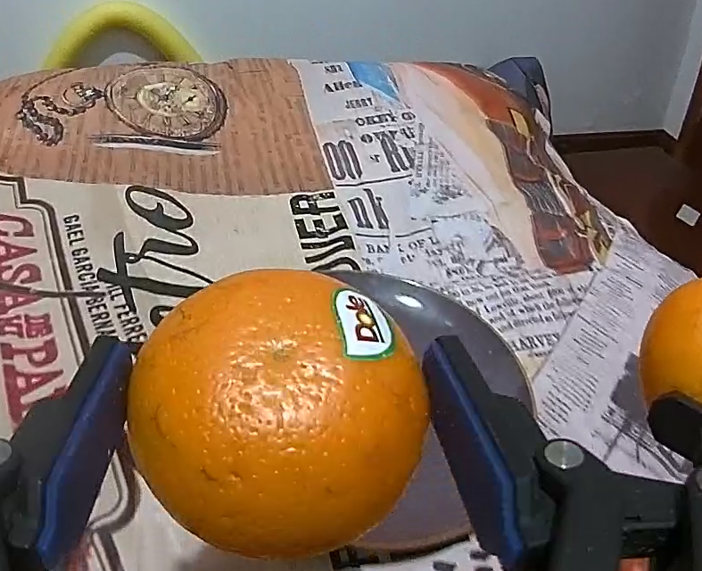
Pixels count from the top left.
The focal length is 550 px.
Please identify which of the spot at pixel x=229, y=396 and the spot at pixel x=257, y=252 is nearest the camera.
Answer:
The spot at pixel x=229, y=396.
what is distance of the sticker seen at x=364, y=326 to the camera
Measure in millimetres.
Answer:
~110 mm.
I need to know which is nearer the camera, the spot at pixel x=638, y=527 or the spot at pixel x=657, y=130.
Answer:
The spot at pixel x=638, y=527.
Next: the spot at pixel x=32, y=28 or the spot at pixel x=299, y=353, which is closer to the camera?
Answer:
The spot at pixel x=299, y=353.
